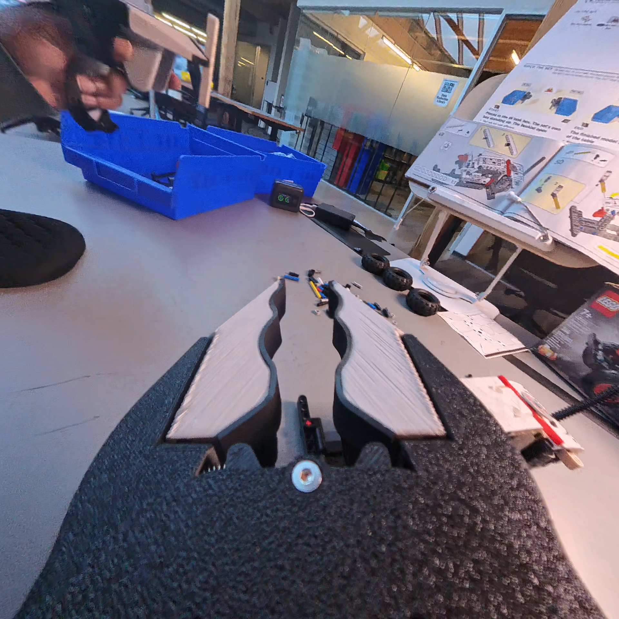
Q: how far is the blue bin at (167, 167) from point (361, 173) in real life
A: 494.5 centimeters
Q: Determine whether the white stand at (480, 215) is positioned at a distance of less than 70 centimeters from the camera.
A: Yes
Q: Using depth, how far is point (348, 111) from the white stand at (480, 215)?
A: 529.1 centimeters
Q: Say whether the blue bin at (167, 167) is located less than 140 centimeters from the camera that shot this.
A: Yes
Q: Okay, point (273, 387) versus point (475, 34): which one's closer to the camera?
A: Point (273, 387)
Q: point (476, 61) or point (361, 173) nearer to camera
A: Point (476, 61)
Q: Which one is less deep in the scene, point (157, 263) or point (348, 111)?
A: Point (157, 263)
